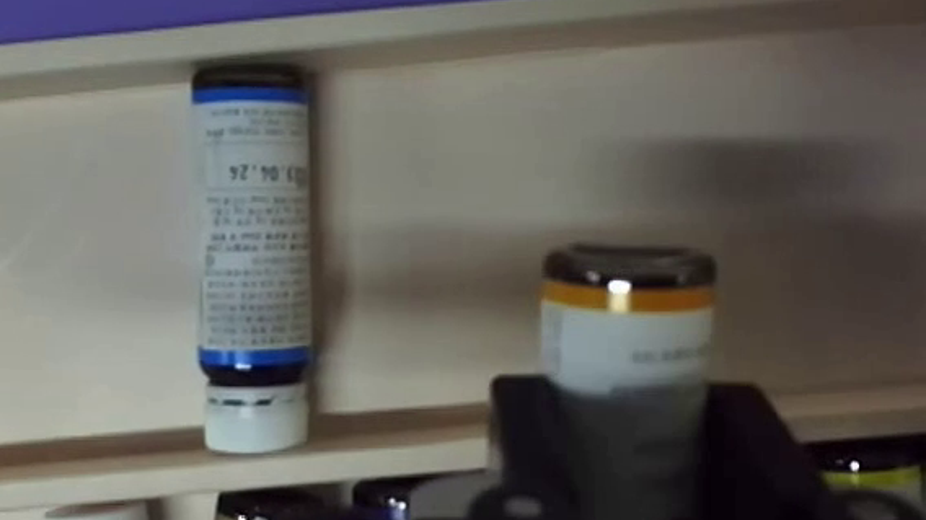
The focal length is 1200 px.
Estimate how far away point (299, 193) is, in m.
0.245
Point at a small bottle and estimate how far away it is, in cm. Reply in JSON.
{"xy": [626, 346], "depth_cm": 16.1}
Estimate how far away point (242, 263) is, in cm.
23.9
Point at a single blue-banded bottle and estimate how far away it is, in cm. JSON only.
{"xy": [253, 238], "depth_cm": 23.9}
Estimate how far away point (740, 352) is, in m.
0.265
